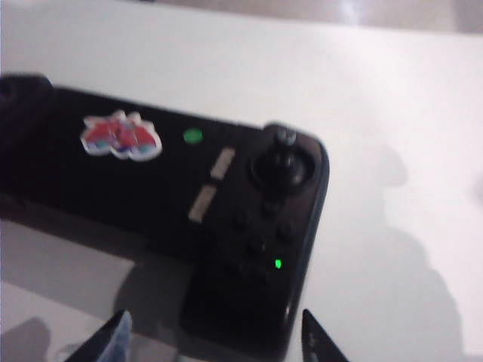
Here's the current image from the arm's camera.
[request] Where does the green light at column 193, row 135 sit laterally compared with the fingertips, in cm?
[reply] Left 2.1 cm
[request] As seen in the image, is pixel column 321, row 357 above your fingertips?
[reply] No
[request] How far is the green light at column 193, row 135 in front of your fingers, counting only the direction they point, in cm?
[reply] Approx. 10.4 cm
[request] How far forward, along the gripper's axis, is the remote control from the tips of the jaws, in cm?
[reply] Approx. 6.0 cm
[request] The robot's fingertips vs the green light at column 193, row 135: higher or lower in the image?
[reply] Lower
